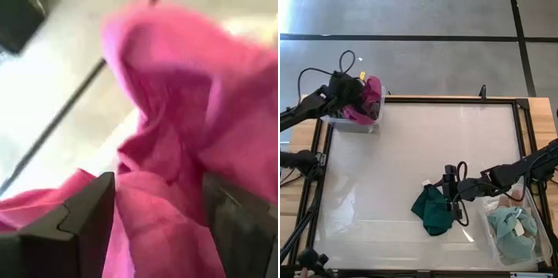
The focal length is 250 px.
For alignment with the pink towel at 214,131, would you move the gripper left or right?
right

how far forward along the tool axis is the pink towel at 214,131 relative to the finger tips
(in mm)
12

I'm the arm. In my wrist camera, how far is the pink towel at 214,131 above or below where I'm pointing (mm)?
up: 21

